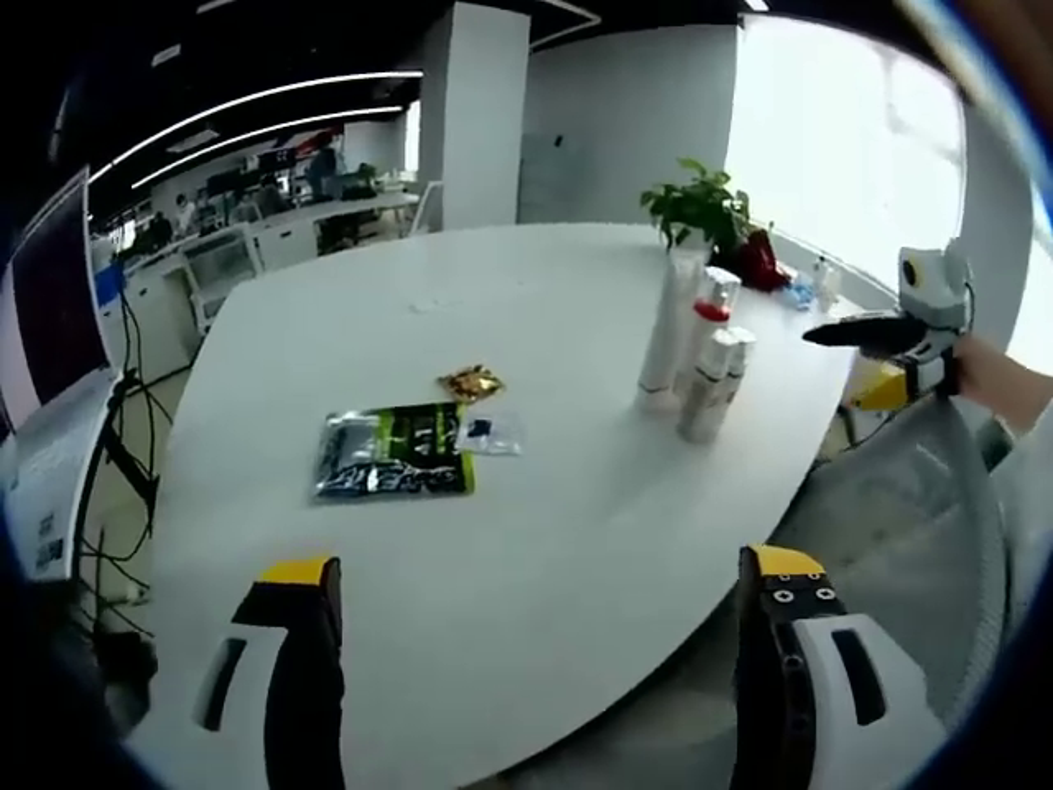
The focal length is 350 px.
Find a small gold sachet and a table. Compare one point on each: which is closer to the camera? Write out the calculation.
Small gold sachet: at (473, 384), depth ≈ 40.7 cm
Table: at (542, 543), depth ≈ 25.4 cm
Compare the depths: 25.4 < 40.7
Closer: table
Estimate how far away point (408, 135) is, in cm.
393.7
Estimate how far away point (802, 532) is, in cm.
25.6
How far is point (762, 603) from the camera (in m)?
0.063
